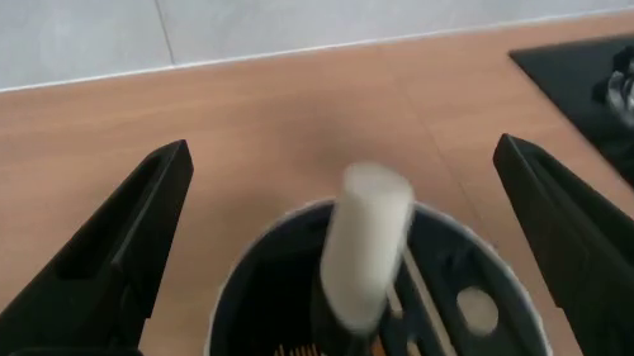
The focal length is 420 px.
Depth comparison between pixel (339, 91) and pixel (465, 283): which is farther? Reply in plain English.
Comparing how far pixel (339, 91) and pixel (465, 283) are from the camera, the farther is pixel (339, 91).

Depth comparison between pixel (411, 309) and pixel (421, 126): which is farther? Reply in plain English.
Comparing how far pixel (411, 309) and pixel (421, 126) are from the camera, the farther is pixel (421, 126).

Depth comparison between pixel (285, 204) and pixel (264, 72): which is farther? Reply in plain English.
Comparing how far pixel (285, 204) and pixel (264, 72) are from the camera, the farther is pixel (264, 72).

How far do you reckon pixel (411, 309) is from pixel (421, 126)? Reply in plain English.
The 3D distance between pixel (411, 309) and pixel (421, 126) comes to 14.9 inches.

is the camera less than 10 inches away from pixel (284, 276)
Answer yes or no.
Yes.

